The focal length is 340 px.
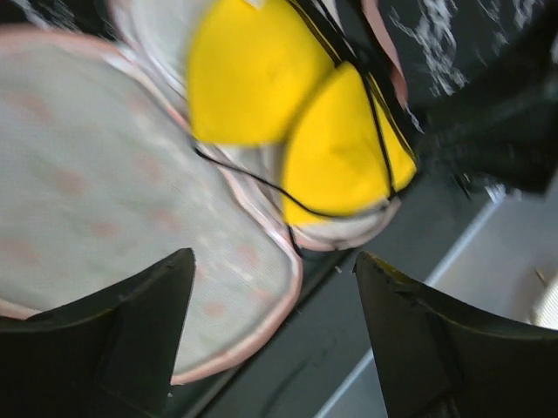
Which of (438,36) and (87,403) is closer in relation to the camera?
(87,403)

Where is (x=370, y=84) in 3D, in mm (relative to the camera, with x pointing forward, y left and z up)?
(293, -78, 111)

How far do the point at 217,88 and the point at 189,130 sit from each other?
0.040m

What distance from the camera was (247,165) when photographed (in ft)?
0.943

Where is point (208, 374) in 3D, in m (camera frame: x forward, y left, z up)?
(0.314, 0.067, -0.151)

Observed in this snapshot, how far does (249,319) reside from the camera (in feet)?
1.082

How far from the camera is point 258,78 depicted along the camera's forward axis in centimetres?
25.7

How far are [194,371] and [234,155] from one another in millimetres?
198

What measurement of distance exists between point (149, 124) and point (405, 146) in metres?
0.227

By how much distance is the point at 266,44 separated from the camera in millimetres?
257

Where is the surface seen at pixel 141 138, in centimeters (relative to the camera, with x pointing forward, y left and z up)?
(26.0, 10.7, 5.7)

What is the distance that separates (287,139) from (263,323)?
178 millimetres

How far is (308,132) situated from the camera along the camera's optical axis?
279 millimetres

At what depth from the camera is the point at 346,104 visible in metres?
0.287

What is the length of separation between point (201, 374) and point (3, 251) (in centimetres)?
18.7

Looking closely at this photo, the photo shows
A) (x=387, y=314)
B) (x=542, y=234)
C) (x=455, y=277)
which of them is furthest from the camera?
(x=542, y=234)

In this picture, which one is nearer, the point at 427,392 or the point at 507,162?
the point at 427,392

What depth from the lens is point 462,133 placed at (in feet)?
0.699

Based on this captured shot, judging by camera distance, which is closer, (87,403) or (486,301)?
(87,403)

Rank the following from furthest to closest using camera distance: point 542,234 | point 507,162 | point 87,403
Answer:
point 542,234, point 507,162, point 87,403

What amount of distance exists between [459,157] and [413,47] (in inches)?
8.05

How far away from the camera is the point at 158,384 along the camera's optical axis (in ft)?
0.344

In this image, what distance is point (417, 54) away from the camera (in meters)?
0.370
